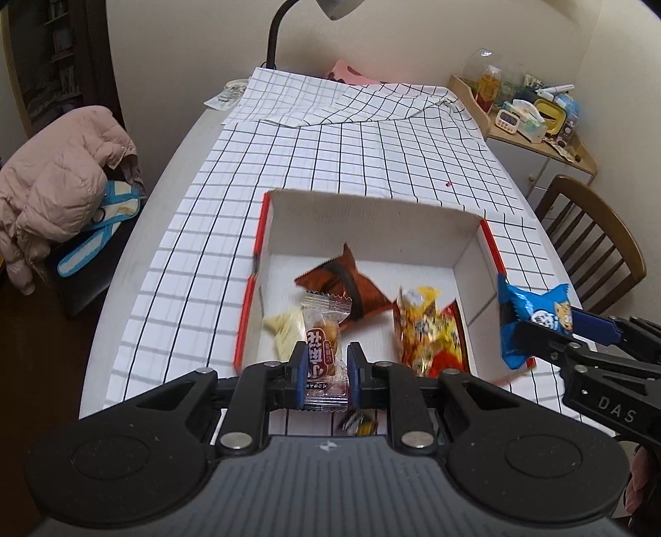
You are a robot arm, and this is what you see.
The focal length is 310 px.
**From the camera's point of view, which is nearer: the spot at (x=519, y=430) or the spot at (x=206, y=168)?
1) the spot at (x=519, y=430) 2) the spot at (x=206, y=168)**
1

**Is the spot at (x=98, y=403) at a shallower depth than the spot at (x=525, y=277)?
1) No 2) Yes**
2

**how far away is the spot at (x=525, y=277) from the spot at (x=519, y=430)
1) 25.3 centimeters 2) 50.1 centimeters**
2

**Between the spot at (x=98, y=403) and the spot at (x=319, y=34), how far is it?
1) 110.3 centimeters 2) 204.8 centimeters**
1

**For this image, determine the depth of the spot at (x=319, y=34).
1) 79.1 centimeters 2) 39.9 centimeters 3) 156.7 centimeters 4) 20.1 centimeters**
1

**depth of the spot at (x=506, y=150)
1) 146.2 centimeters 2) 78.7 centimeters**
2

**In this picture, how far from the camera is the spot at (x=570, y=221)?
1) 29.7 centimeters 2) 81.1 centimeters 3) 49.1 centimeters**
2

